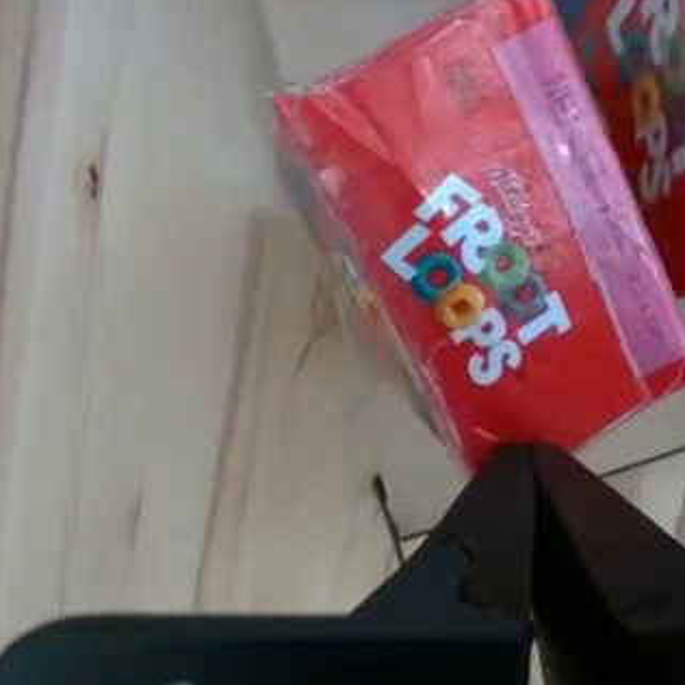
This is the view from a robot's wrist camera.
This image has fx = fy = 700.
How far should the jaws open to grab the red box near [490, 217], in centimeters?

Something like 4.0 centimeters.

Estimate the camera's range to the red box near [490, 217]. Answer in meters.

It's about 0.099 meters away.

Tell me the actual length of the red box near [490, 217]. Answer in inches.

Roughly 2.5 inches.

